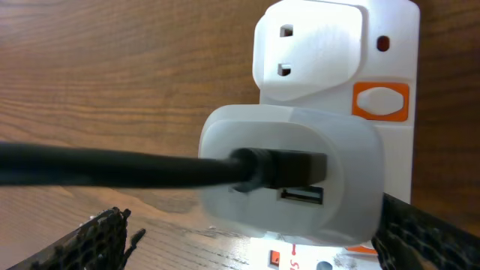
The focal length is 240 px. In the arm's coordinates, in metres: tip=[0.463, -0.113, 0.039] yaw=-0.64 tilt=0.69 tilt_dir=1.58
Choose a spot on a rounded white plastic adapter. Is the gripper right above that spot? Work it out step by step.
Rounded white plastic adapter: at (337, 222)
Going straight down, the gripper lands at: (237, 223)
Gap right in the picture ≈ 0.037 m
Gap up in the picture ≈ 0.006 m
Picture right, in the arm's axes = (cos(yaw), sin(yaw)) = (cos(-0.64), sin(-0.64)) = (0.802, -0.597)
Picture up, in the arm's axes = (-sin(yaw), cos(yaw)) = (0.597, 0.802)
Move = gap right × picture right + gap up × picture up = 0.037 × (0.802, -0.597) + 0.006 × (0.597, 0.802) = (0.033, -0.017) m
Goal = tip + move = (0.463, -0.113) + (0.033, -0.017) = (0.496, -0.130) m
Length of the move = √(0.033² + (-0.017)²) = 0.037 m
Lined up (within 0.02 m)? 0.037 ≥ 0.02, so no
